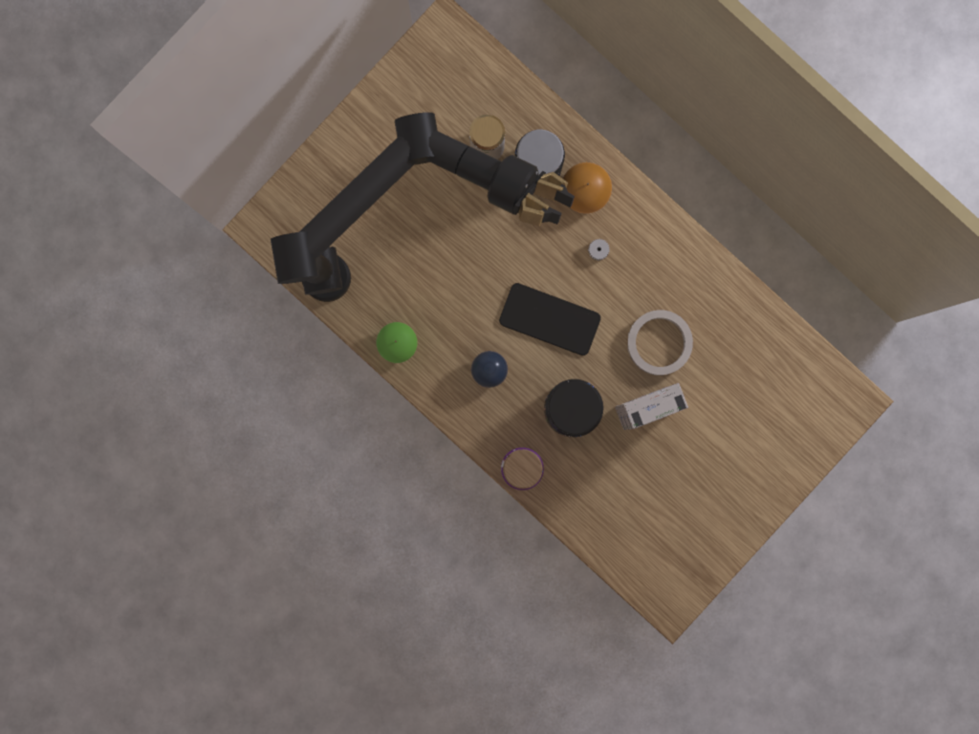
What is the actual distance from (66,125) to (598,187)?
1310 mm

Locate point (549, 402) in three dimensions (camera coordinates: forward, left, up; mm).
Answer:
(2751, -89, -53)

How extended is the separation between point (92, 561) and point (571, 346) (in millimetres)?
1234

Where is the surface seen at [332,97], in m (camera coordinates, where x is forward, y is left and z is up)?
(3.362, 0.286, 0.491)

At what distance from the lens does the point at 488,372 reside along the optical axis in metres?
2.797

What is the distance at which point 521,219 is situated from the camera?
2.503 metres

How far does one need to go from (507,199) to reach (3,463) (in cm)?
151.4

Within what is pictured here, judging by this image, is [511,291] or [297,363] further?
[297,363]

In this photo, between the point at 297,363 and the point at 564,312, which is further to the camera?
the point at 297,363

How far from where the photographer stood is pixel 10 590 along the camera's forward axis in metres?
3.586

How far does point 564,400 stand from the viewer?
2.750m

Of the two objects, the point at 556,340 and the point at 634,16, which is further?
the point at 634,16

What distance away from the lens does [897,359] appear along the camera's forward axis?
142.01 inches

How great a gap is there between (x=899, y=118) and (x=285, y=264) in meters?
1.601

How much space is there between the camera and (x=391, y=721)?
11.734ft

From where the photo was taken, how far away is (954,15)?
3.636 m

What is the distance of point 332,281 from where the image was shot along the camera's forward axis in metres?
2.718
